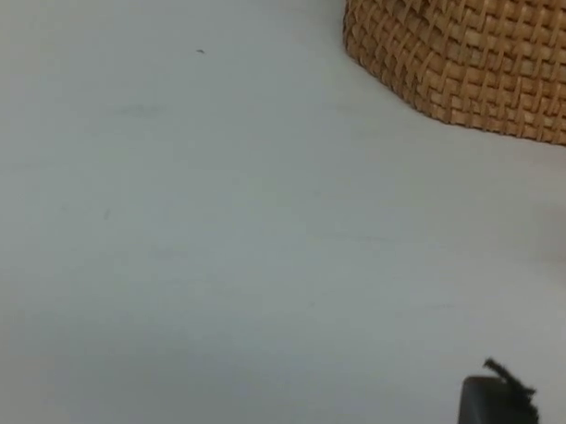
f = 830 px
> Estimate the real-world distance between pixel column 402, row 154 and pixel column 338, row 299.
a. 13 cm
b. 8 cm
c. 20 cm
b. 8 cm
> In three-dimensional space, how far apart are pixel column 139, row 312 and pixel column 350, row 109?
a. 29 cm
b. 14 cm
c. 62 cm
b. 14 cm
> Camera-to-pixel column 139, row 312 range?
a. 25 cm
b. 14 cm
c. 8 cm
a. 25 cm
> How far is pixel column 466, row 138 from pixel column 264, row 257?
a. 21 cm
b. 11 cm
b. 11 cm
